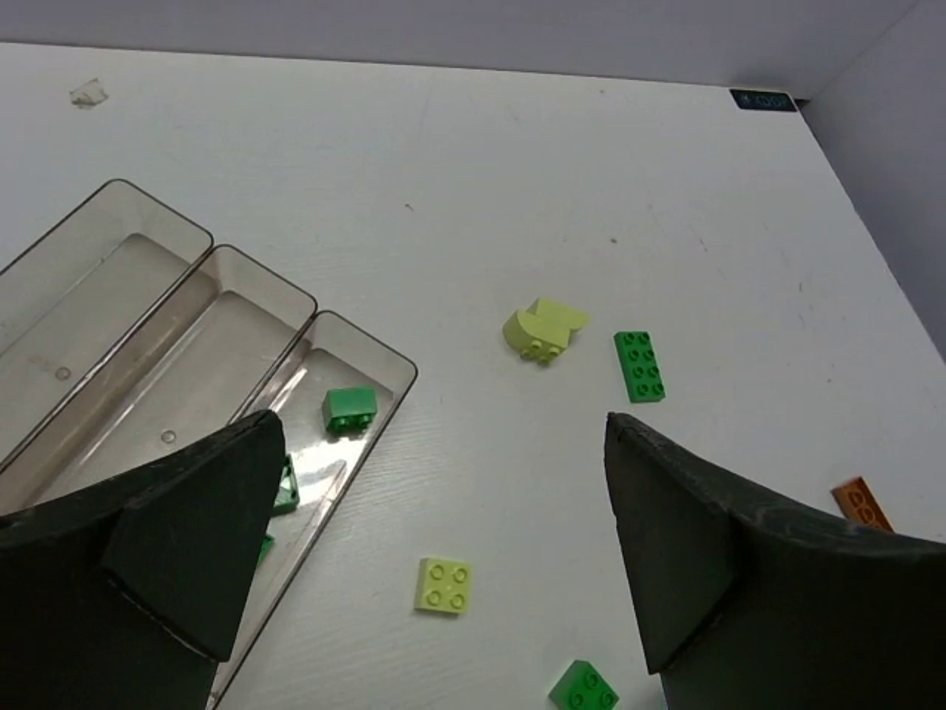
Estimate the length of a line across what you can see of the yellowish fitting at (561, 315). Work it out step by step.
Physical size ≈ 4.6 cm
Endpoints: (535, 302), (584, 326)
Size in pixels = √((584 - 535)² + (326 - 302)²) = 55 px
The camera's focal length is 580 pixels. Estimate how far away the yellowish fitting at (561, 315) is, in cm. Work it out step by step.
Distance from the camera = focal length · physical size / size in pixels = 580 · 4.6 / 55 = 48.5 cm
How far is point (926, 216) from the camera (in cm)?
71.3
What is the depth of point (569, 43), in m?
0.61
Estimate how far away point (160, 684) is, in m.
0.09
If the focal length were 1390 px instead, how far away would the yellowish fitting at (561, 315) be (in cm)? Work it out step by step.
Distance from the camera = focal length · physical size / size in pixels = 1390 · 4.6 / 55 = 116.3 cm
